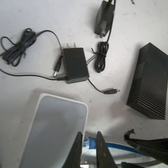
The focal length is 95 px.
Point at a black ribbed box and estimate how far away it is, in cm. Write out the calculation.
Location: (149, 81)
Opposite edges: (132, 79), (167, 82)
Apparent size = √((167 − 132)² + (82 − 79)²) = 35 px
True size ≈ 7.2 cm
Depth = focal length × true size ÷ apparent size = 95 × 7.2 ÷ 35 = 19.5 cm
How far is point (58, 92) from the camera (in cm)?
15.4
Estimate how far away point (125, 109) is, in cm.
18.3
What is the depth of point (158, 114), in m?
0.169
